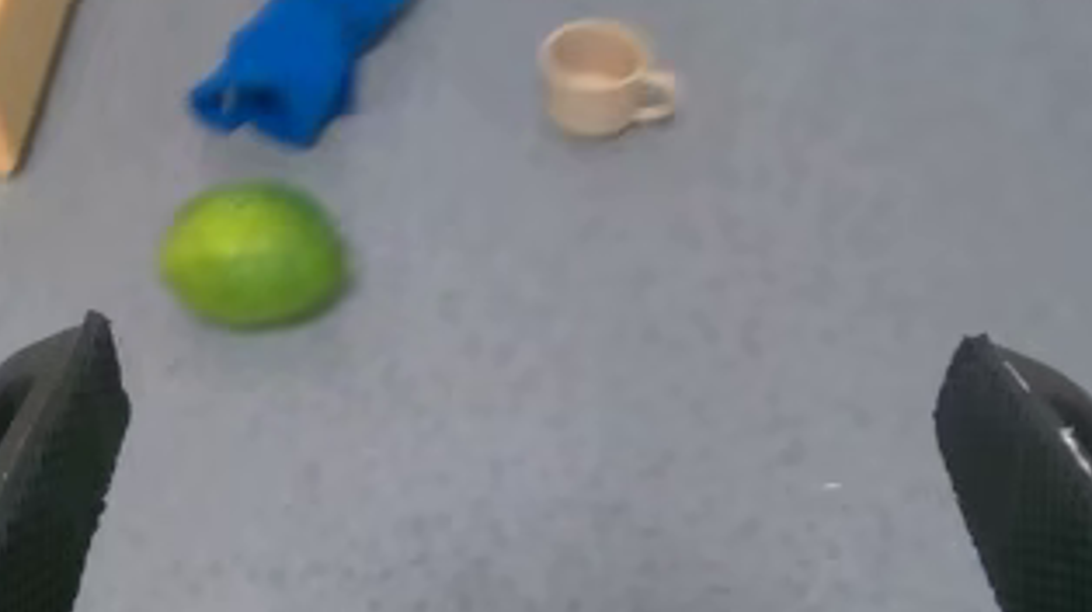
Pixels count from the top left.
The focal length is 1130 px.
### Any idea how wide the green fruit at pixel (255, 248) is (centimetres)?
8.1cm

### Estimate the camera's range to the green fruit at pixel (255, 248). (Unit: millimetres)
499mm

